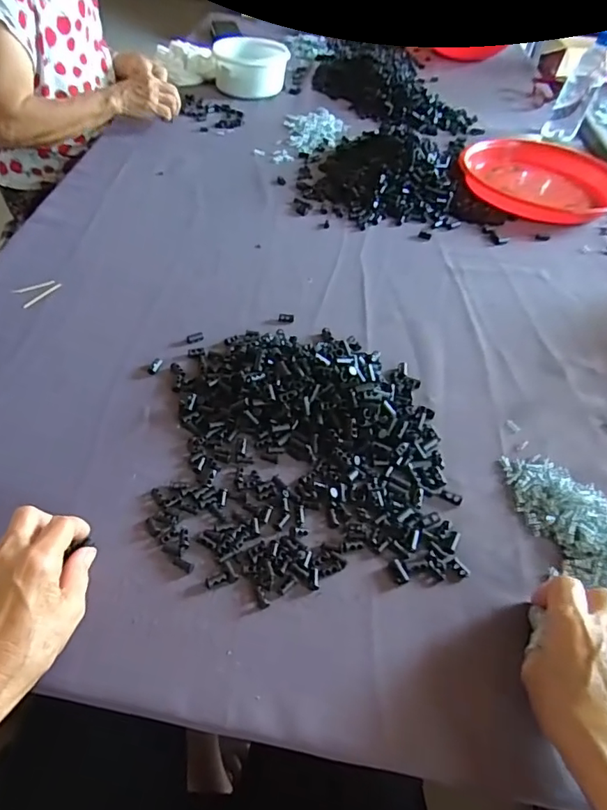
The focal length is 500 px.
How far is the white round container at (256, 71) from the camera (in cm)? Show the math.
Edge pixels: (212, 53), (290, 53)
Actual span ≈ 17.4 cm
Apparent span = 290 - 212 = 78 px
Distance = focal length × actual span / apparent span = 500 × 17.4 / 78 = 111.5 cm
